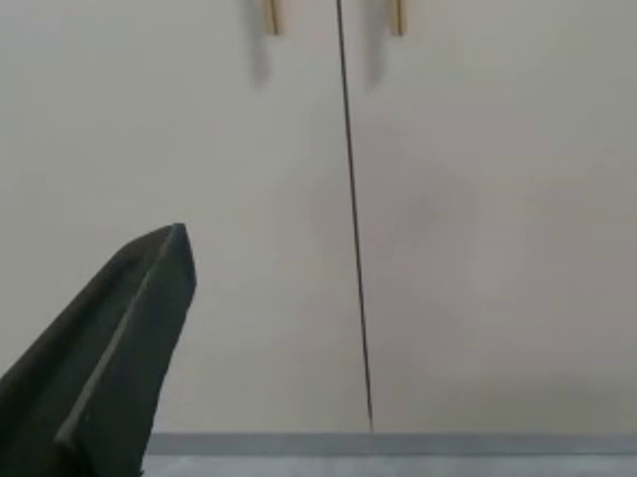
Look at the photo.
- depth from camera for the point at [565, 165]
[inches]
- 21.0 inches
- Which is farther out, the point at [290, 309] or the point at [445, 12]?
- the point at [290, 309]
- How far do you reckon the point at [27, 195] is from the point at [290, 309], in inches?
- 9.0 inches
- How much is the distance from the point at [346, 454] to the point at [565, 165], in inches?
- 18.5 inches
